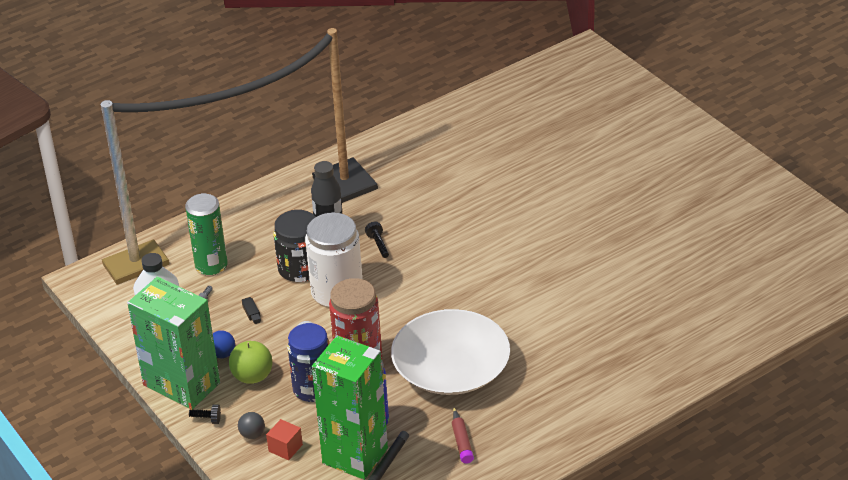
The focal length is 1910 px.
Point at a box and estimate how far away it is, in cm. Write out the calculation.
Location: (174, 342)
Endpoints: (163, 279), (184, 405)
Apparent size = sqrt((184 - 163)**2 + (405 - 279)**2) = 128 px
Physical size ~ 19.5 cm
Depth = focal length * physical size / apparent size = 1910 * 19.5 / 128 = 291.0 cm
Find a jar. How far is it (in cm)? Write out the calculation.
Location: (356, 312)
Endpoints: (331, 321), (379, 317)
Apparent size = sqrt((379 - 331)**2 + (321 - 317)**2) = 48 px
Physical size ~ 7.1 cm
Depth = focal length * physical size / apparent size = 1910 * 7.1 / 48 = 282.5 cm
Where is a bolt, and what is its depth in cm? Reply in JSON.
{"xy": [375, 234], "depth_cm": 310.0}
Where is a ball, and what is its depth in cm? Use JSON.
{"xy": [223, 343], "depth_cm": 289.6}
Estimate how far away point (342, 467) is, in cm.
273.1
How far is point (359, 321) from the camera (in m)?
2.804
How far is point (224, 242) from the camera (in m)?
3.052
